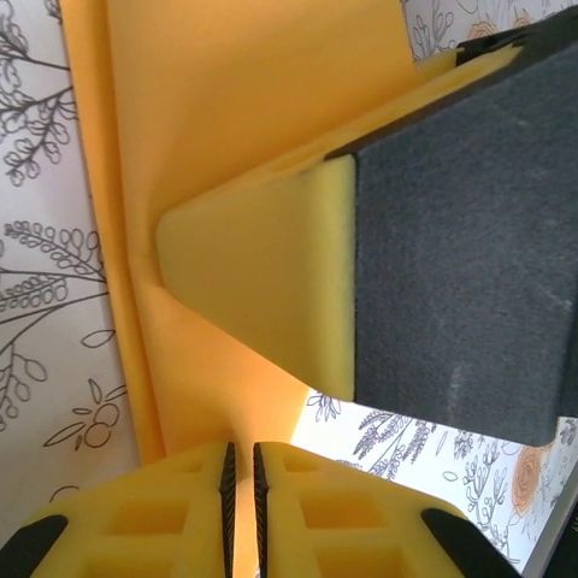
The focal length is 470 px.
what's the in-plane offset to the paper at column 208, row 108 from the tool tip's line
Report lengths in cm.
0.7 cm left and 6.4 cm up should do it.
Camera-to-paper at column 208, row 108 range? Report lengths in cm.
About 8.6 cm from the camera.
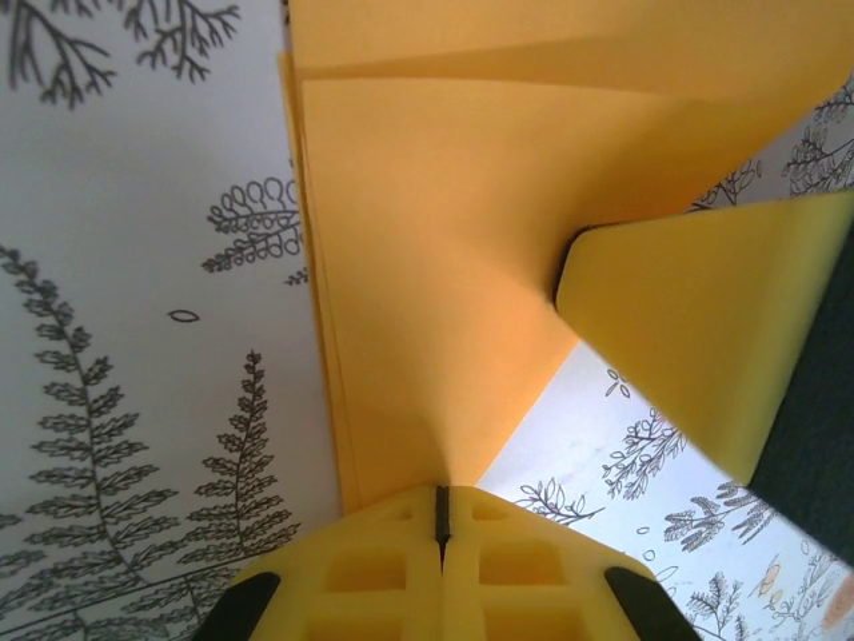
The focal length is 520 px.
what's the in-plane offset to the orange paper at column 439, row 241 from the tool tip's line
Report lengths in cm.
0.1 cm left and 4.9 cm up should do it.
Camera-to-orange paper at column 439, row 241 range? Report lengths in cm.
About 7.7 cm from the camera.
